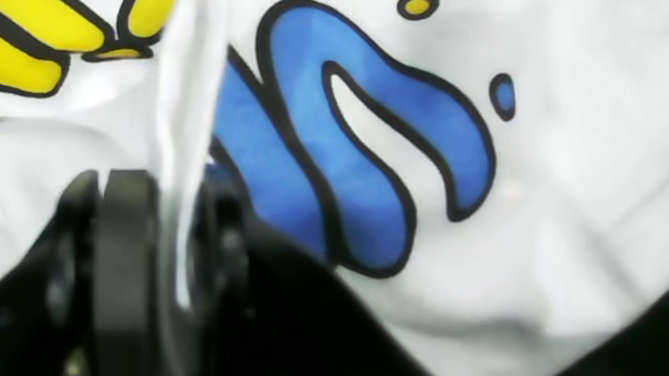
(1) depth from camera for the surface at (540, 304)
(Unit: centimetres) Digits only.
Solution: 19.9
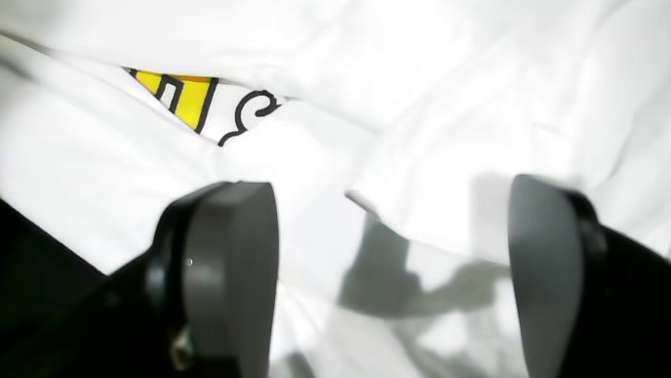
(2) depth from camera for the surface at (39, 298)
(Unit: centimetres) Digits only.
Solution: 24.6
